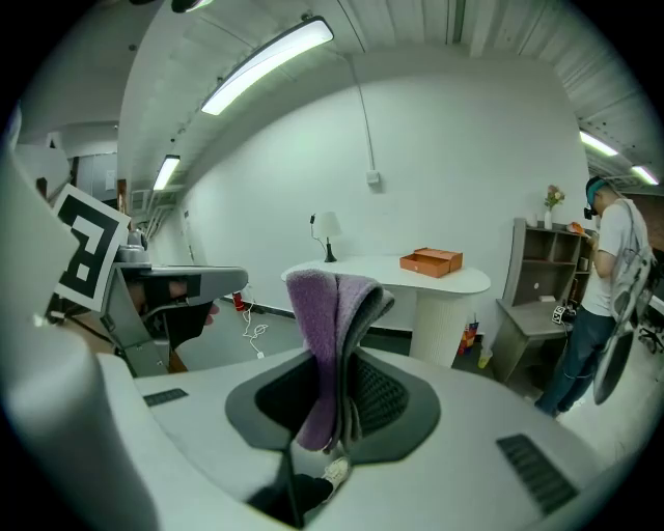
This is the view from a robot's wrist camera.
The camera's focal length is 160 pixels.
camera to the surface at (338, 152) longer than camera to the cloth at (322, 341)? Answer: Yes
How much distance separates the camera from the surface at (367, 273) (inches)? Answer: 32.2 inches
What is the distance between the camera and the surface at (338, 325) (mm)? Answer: 95 millimeters
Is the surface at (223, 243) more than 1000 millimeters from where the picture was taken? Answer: Yes
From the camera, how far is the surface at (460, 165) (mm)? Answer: 735 millimeters
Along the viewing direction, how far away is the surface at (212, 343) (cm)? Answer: 139.9 centimeters
